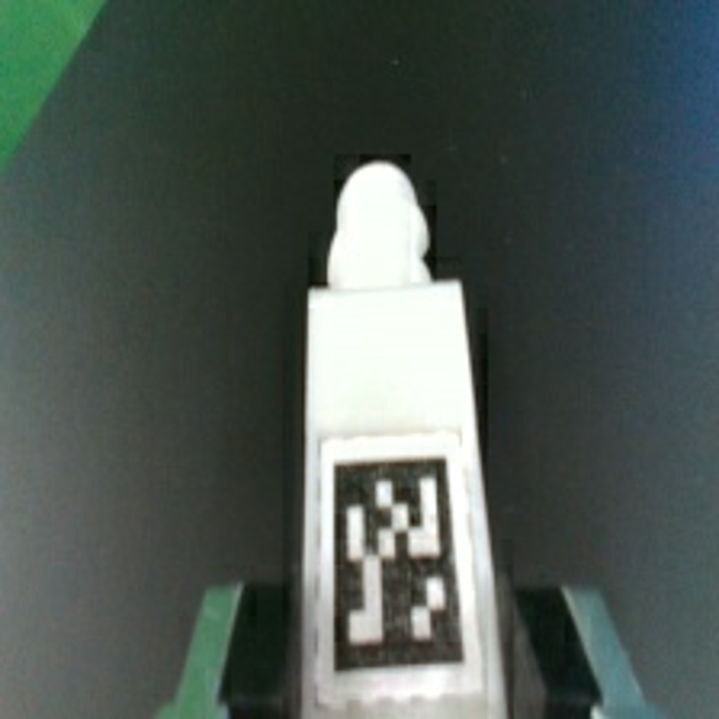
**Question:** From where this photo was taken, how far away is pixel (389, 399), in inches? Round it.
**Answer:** 4 inches

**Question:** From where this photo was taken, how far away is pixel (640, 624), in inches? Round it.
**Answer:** 4 inches

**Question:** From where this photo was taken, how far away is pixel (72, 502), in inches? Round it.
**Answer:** 5 inches

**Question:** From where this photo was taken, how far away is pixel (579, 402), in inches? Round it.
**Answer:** 5 inches

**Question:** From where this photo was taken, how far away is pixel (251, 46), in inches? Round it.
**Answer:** 7 inches

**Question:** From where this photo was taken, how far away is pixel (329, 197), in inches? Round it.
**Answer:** 6 inches

